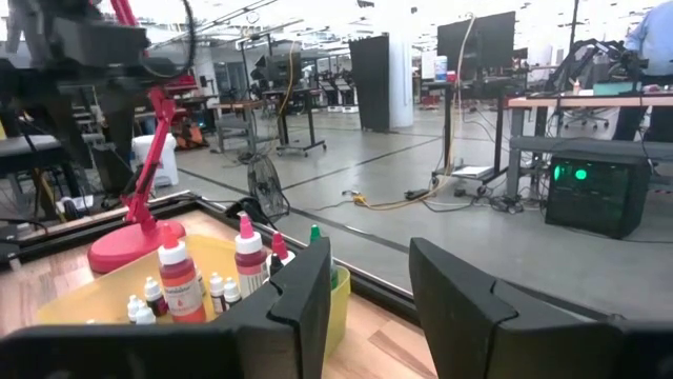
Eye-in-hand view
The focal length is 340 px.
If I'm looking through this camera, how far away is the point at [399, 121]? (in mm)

About 5340 millimetres.

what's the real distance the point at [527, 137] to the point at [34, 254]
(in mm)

About 2884 millimetres.

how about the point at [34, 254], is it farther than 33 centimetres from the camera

Yes.

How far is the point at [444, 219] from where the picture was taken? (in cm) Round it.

About 264 centimetres.

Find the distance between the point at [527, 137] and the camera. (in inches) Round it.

About 103 inches.

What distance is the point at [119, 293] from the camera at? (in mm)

About 389 millimetres.

